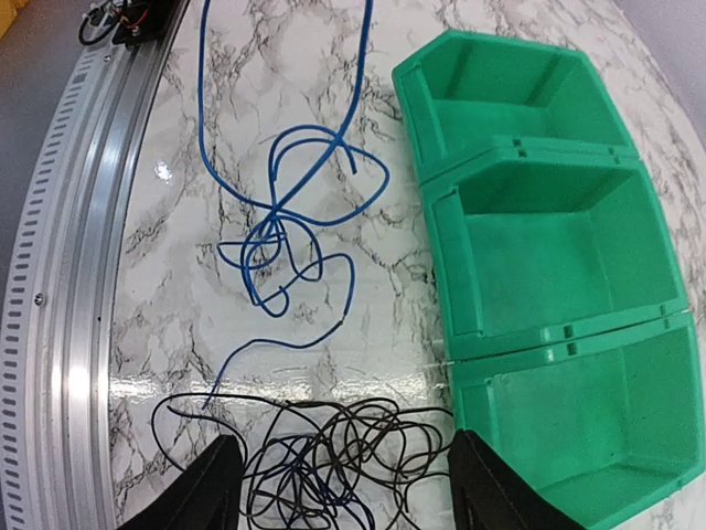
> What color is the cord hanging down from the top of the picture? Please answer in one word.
Blue
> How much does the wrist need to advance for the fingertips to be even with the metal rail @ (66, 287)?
158 mm
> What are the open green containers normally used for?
Storing or sorting small items
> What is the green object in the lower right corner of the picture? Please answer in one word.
Bin
